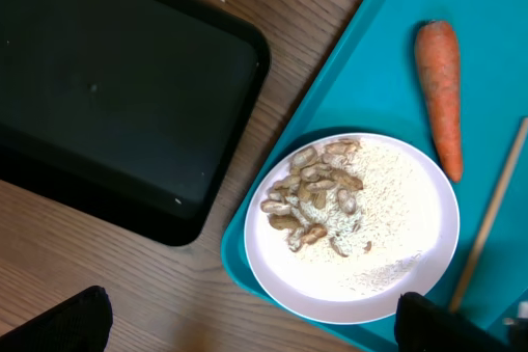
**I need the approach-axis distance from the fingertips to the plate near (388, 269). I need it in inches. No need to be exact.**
7

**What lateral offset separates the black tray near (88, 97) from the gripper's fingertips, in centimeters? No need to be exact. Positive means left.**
14

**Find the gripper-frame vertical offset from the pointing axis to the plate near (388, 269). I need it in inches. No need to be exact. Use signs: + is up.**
-5

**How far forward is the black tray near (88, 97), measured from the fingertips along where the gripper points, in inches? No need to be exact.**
9

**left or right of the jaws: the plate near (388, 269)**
right

